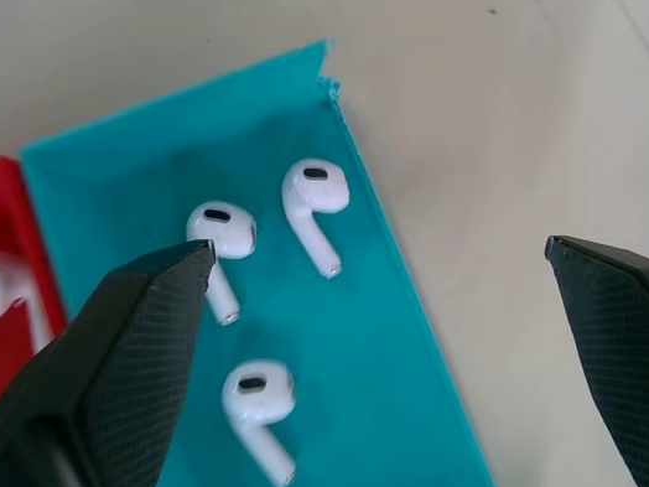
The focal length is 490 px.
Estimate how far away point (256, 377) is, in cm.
15.2
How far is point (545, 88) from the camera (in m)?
0.166
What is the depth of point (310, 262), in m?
0.166
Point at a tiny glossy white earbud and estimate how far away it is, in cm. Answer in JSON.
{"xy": [313, 184], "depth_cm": 15.4}
